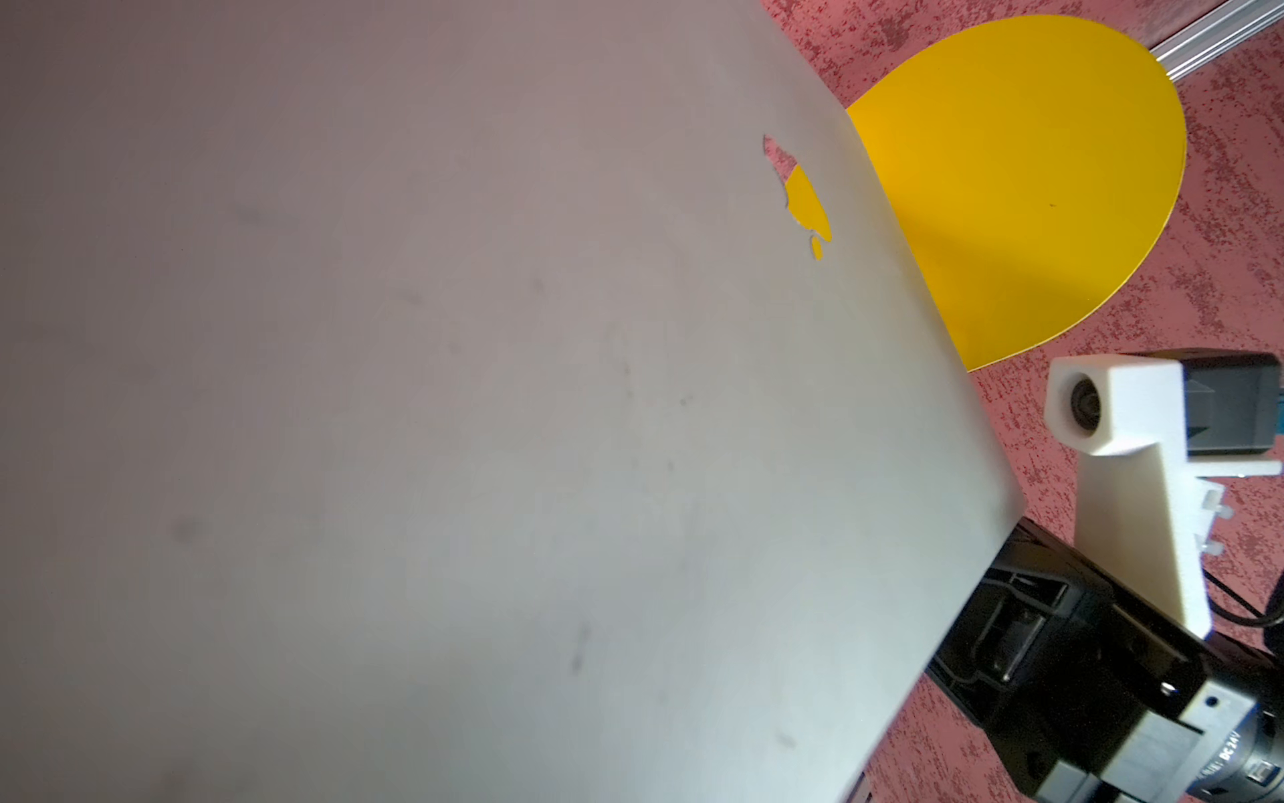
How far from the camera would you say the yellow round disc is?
It's 27.1 cm away.
